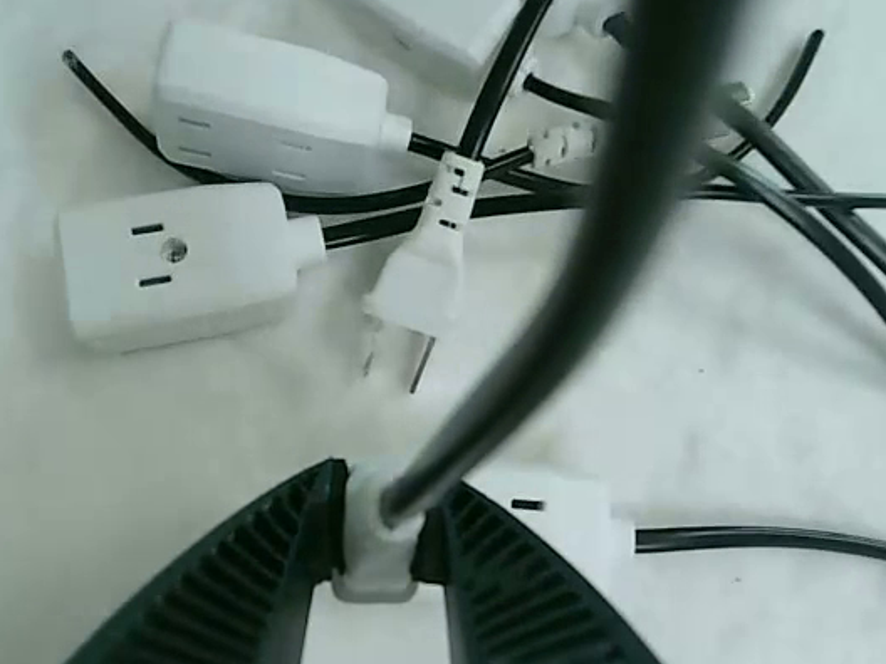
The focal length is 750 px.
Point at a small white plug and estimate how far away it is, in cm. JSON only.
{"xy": [415, 297], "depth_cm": 16.8}
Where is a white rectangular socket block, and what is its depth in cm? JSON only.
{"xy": [247, 106], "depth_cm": 15.8}
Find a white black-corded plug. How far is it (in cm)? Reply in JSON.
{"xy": [442, 22], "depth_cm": 16.4}
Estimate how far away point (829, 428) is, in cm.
18.2
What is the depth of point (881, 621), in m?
0.174
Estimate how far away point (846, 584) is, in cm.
17.5
